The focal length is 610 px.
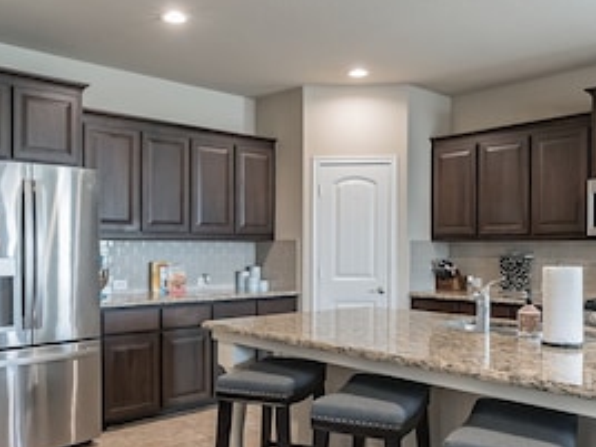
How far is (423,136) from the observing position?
5536 millimetres

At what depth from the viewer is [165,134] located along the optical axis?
15.9 ft

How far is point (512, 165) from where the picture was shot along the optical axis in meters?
5.01

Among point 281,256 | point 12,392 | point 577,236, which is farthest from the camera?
point 281,256

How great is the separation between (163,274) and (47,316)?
148 centimetres

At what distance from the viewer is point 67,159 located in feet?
12.6

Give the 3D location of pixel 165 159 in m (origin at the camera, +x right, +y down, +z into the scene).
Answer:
(-1.07, -0.51, 4.85)

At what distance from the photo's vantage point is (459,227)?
531 cm

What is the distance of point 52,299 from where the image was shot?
361 cm

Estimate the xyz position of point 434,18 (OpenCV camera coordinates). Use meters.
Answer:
(0.83, -1.25, 3.83)

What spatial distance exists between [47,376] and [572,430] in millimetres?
2880

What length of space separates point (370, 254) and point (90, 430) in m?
2.70

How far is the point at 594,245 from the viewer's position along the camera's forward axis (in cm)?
483

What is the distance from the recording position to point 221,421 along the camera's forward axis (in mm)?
2567

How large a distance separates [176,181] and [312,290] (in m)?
1.51

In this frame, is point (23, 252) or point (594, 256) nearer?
point (23, 252)

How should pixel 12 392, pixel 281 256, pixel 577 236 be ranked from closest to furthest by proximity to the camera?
pixel 12 392 < pixel 577 236 < pixel 281 256

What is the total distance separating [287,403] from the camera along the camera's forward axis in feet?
7.99

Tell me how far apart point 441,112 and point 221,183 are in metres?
2.16

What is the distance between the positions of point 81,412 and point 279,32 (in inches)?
108

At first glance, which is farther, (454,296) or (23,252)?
(454,296)

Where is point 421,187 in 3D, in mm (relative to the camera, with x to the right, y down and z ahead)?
(1076, -309, 5481)

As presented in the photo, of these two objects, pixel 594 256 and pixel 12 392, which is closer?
pixel 12 392
